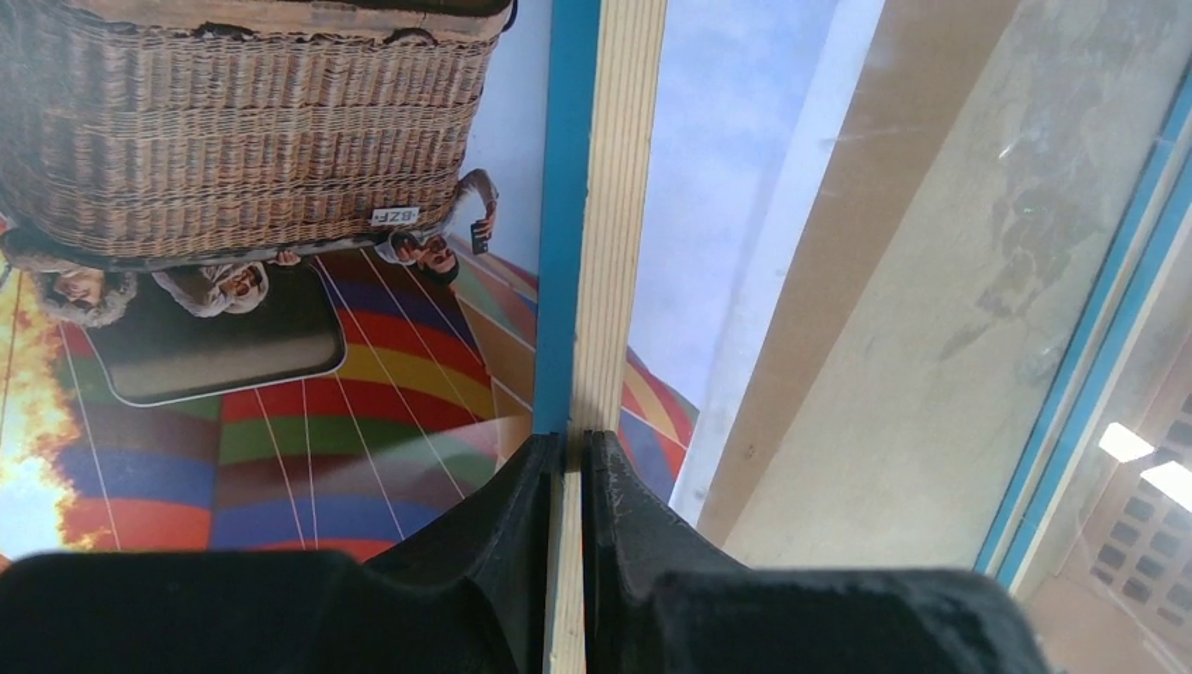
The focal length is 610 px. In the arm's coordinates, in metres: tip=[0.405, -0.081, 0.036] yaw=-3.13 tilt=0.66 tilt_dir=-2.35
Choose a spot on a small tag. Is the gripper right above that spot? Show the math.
Small tag: at (387, 216)
Going straight down, the gripper lands at: (541, 411)
Gap right in the image ≈ -0.034 m
Gap up in the image ≈ 0.055 m
Image right, in the arm's axes = (cos(yaw), sin(yaw)) = (cos(-3.13), sin(-3.13)) = (-1.000, -0.012)
Image up, in the arm's axes = (-sin(yaw), cos(yaw)) = (0.012, -1.000)
Move = gap right * image right + gap up * image up = -0.034 * (-1.000, -0.012) + 0.055 * (0.012, -1.000) = (0.035, -0.055) m
Target = tip + move = (0.405, -0.081) + (0.035, -0.055) = (0.440, -0.136) m
Length of the move = sqrt(0.035^2 + (-0.055)^2) = 0.065 m
Lined up (within 0.02 m)? 0.065 >= 0.02, so no
